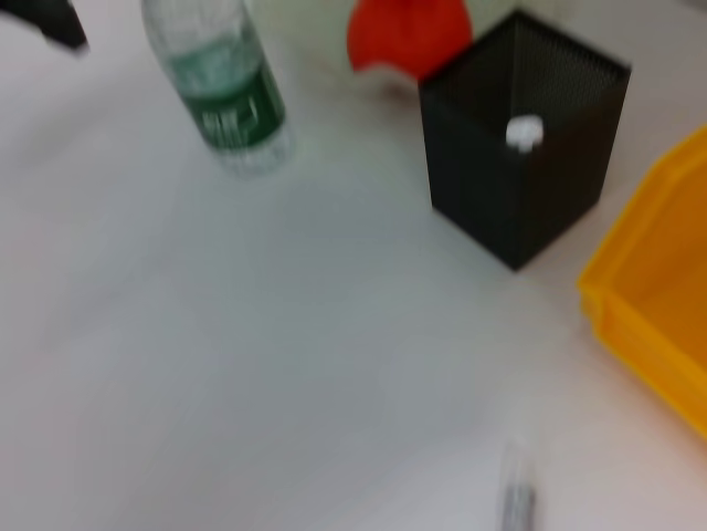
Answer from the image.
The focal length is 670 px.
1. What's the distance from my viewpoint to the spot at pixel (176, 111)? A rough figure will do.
20 inches
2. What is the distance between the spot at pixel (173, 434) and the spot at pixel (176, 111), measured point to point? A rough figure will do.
10 inches
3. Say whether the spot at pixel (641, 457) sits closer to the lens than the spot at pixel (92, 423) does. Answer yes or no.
yes
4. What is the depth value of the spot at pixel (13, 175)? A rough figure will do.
20 inches
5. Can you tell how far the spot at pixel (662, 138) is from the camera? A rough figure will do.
17 inches
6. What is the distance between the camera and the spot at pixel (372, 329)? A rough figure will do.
15 inches
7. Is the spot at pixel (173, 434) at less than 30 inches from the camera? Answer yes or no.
yes
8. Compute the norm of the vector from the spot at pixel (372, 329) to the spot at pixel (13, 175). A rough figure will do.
12 inches
